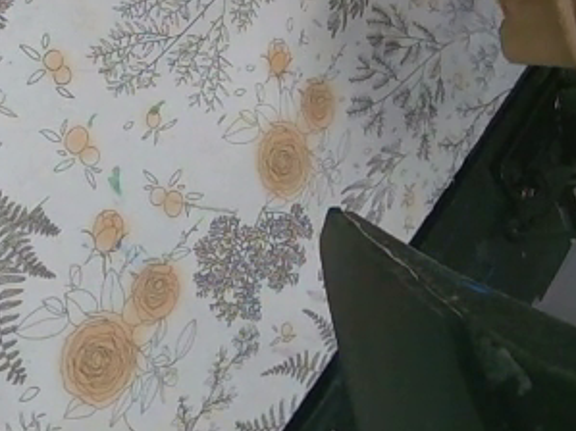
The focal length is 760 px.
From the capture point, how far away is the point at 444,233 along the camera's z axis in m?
0.528

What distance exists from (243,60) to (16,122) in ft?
0.440

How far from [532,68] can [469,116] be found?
10.0 centimetres

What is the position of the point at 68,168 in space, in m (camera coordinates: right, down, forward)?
(-0.096, -0.020, 0.321)

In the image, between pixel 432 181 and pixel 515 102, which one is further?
pixel 515 102

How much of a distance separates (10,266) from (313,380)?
7.67 inches

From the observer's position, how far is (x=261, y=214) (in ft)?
1.325

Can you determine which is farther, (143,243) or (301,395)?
(301,395)

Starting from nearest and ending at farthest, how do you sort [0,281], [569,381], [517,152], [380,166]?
[569,381] < [0,281] < [380,166] < [517,152]

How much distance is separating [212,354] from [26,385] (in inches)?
3.99

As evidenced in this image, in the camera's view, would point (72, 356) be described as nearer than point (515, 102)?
Yes

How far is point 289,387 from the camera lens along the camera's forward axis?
0.422 m

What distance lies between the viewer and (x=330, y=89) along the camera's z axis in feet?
1.444

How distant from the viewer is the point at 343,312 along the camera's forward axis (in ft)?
0.463

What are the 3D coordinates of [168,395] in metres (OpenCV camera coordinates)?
(-0.057, 0.085, 0.366)

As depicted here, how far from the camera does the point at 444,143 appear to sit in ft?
1.703

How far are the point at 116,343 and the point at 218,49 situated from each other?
0.154 metres

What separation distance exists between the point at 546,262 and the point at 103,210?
392 mm

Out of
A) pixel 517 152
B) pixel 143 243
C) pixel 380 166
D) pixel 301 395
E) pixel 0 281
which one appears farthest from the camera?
pixel 517 152

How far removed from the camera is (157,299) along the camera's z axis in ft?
1.176

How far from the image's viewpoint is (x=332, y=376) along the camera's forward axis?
0.453 m

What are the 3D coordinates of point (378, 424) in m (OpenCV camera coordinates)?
(0.013, 0.031, 0.123)

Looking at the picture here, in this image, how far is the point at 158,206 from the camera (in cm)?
35.7
